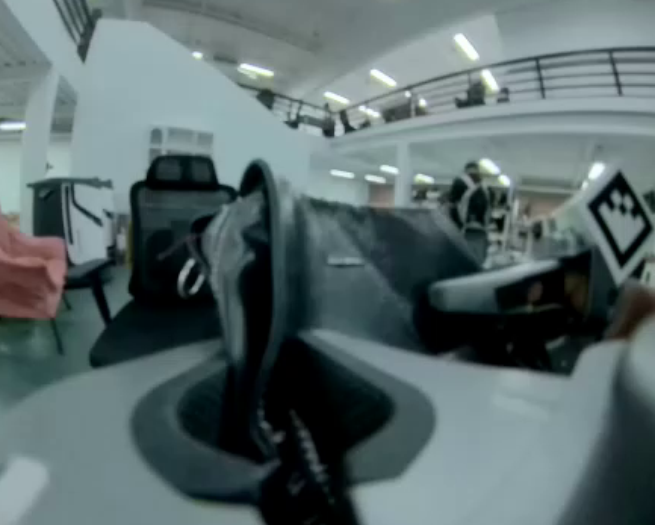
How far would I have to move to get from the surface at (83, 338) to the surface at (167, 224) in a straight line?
Approx. 112.9 cm
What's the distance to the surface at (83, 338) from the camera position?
Approx. 98.3 cm
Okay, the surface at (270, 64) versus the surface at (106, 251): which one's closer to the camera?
The surface at (106, 251)
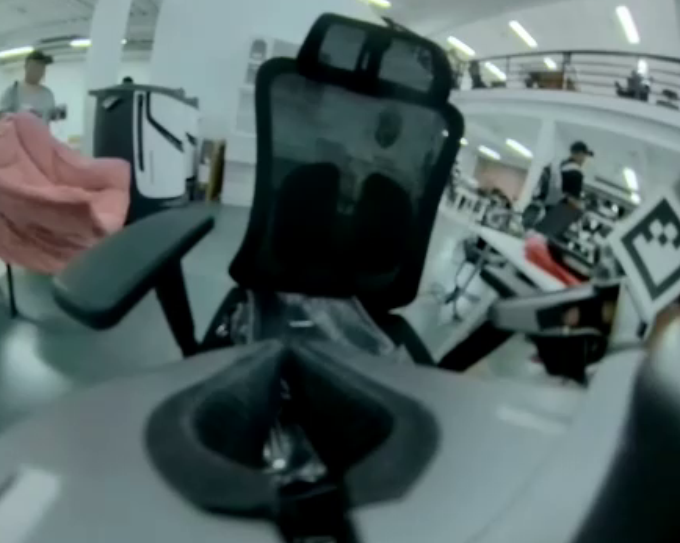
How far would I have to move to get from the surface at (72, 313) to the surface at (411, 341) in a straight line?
Approx. 61.6 cm
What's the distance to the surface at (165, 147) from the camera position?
Approx. 118.7 cm
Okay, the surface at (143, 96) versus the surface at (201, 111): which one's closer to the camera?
The surface at (143, 96)
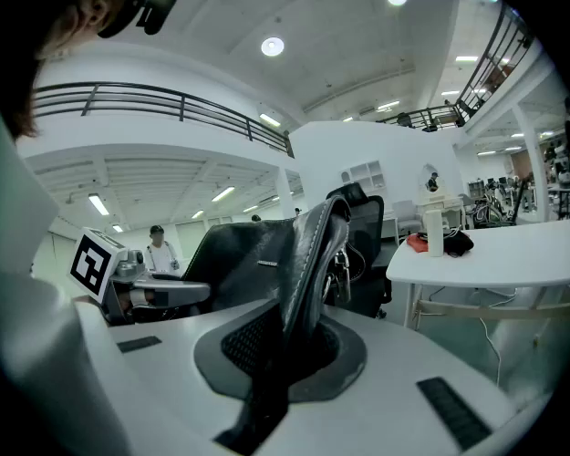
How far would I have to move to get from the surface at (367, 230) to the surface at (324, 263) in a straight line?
Approx. 97.6 cm
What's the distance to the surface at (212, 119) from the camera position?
Approx. 205.3 cm
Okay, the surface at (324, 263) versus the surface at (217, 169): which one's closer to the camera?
The surface at (324, 263)
